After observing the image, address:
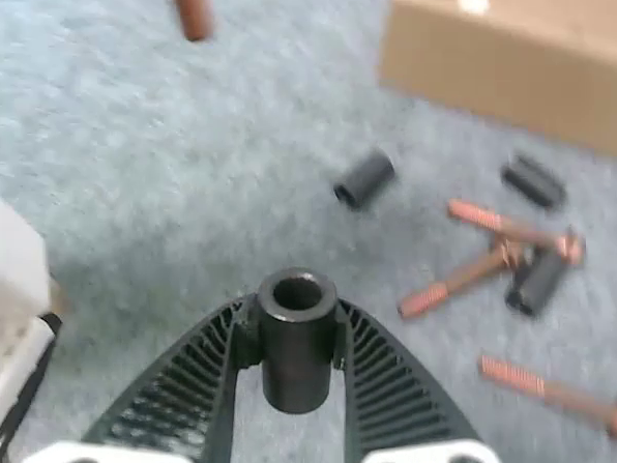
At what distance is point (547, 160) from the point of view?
0.292 m

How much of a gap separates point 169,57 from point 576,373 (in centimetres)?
31.2

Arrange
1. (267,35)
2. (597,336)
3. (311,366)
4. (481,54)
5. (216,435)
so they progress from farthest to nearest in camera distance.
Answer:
(267,35) > (481,54) > (597,336) > (311,366) > (216,435)

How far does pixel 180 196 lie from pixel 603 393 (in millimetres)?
246

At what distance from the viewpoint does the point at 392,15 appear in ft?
0.882

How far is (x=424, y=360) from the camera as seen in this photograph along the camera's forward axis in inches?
9.17

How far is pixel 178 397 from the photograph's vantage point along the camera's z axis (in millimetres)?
90

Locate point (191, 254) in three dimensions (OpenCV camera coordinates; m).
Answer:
(-0.064, 0.012, 0.256)

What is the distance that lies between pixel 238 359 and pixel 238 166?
0.608ft

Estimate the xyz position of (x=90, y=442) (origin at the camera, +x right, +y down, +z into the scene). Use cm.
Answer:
(-3.6, 3.5, 7.8)

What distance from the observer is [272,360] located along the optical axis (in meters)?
0.121

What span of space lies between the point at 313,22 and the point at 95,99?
161mm

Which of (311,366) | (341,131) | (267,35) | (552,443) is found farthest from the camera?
(267,35)

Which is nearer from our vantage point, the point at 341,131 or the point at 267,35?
the point at 341,131

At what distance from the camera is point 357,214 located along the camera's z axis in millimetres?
270

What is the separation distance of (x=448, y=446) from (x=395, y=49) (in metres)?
0.260

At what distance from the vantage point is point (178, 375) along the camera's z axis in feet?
0.314

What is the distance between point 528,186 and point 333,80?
0.144 meters

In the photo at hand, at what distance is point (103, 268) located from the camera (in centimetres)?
25.0

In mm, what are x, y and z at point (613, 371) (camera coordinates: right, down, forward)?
(155, 71, 233)

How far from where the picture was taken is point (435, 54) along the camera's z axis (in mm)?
279

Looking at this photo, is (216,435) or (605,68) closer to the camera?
(216,435)
